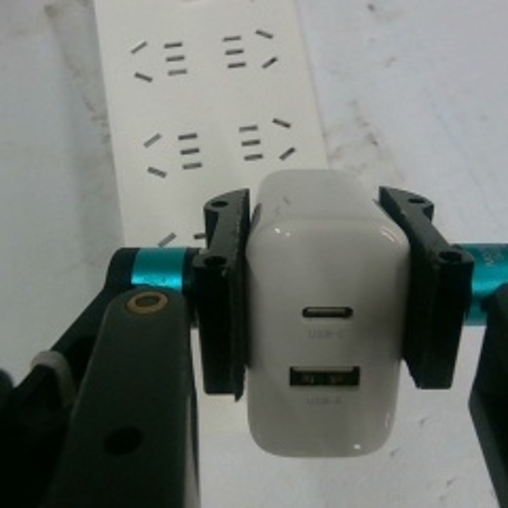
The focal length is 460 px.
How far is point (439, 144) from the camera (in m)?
0.23
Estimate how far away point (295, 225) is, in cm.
8.6
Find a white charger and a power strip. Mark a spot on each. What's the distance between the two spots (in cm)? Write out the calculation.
White charger: at (329, 246), depth ≈ 8.6 cm
Power strip: at (210, 92), depth ≈ 19.3 cm
Gap in the image plane ≈ 7.7 cm
Depth gap = 19.3 - 8.6 = 10.7 cm
Straight-line distance = √(gap in the image plane² + depth gap²) = √(7.7² + 10.7²) = 13.2 cm
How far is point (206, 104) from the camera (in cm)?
19.2
